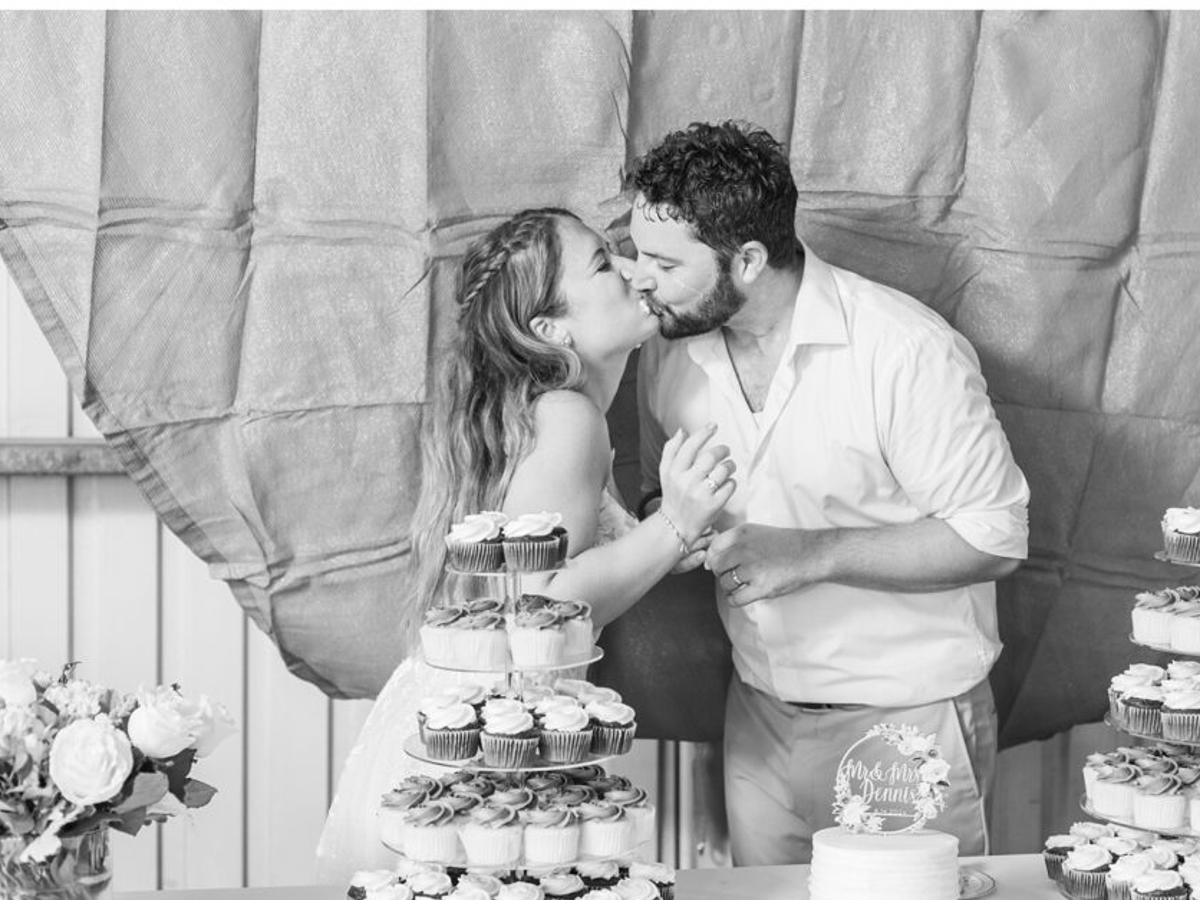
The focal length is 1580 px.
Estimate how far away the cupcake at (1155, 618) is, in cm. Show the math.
Opposite edges: (1152, 590), (1152, 647)
Real span ≈ 7.5 cm
Span in pixels = 647 - 590 = 57 px
Depth = focal length × real span / span in pixels = 1580 × 7.5 / 57 = 207.9 cm
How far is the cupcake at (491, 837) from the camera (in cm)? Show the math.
Opposite edges: (491, 804), (491, 870)
Real span ≈ 7.4 cm
Span in pixels = 870 - 804 = 66 px
Depth = focal length × real span / span in pixels = 1580 × 7.4 / 66 = 177.2 cm
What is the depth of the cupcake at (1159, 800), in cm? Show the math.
Opposite edges: (1159, 775), (1159, 831)
Real span ≈ 7.1 cm
Span in pixels = 831 - 775 = 56 px
Depth = focal length × real span / span in pixels = 1580 × 7.1 / 56 = 200.3 cm
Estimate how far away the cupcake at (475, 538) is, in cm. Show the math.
Opposite edges: (483, 511), (482, 573)
Real span ≈ 7.3 cm
Span in pixels = √((483 - 482)² + (573 - 511)²) = 62 px
Depth = focal length × real span / span in pixels = 1580 × 7.3 / 62 = 186.0 cm
